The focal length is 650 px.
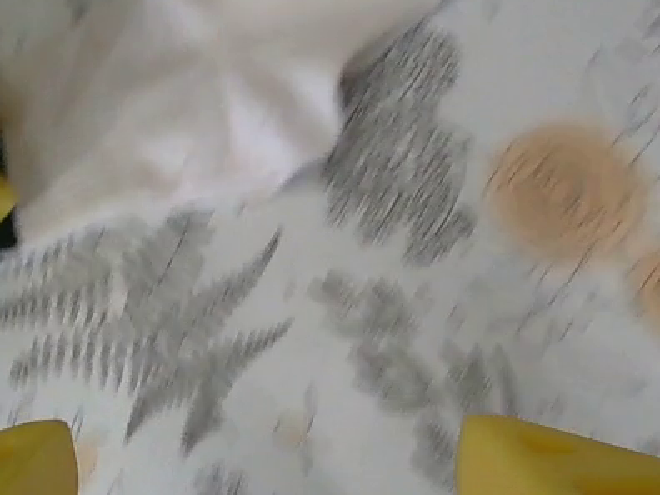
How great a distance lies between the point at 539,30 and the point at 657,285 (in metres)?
0.082

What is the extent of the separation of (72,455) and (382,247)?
0.122m

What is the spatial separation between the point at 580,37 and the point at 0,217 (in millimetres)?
183

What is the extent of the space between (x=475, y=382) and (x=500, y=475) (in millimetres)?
107

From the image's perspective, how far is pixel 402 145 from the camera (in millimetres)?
202

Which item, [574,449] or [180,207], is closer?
[574,449]

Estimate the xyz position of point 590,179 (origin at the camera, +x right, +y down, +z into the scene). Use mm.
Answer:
(74, -20, 193)

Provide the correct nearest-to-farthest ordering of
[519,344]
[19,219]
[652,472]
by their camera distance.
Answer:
[652,472], [519,344], [19,219]

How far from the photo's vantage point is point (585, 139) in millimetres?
195

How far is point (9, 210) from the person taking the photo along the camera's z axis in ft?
0.683

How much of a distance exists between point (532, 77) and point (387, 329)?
8.7cm

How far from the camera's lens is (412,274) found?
0.195m

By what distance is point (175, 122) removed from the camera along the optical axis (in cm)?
21.4

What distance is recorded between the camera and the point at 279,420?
193 millimetres

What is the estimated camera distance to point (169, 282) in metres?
0.205

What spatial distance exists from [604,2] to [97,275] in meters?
0.180

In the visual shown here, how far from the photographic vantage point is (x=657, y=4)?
0.652 feet

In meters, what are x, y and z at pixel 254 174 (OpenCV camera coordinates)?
(-0.024, -0.023, 0.206)

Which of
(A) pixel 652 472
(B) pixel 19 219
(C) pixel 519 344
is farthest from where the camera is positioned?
(B) pixel 19 219

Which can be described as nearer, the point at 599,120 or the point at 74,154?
the point at 599,120

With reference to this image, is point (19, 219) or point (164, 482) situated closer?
point (164, 482)

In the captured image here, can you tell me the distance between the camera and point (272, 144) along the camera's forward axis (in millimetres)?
204

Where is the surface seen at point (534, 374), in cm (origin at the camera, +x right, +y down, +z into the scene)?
(5.5, 3.4, 18.7)
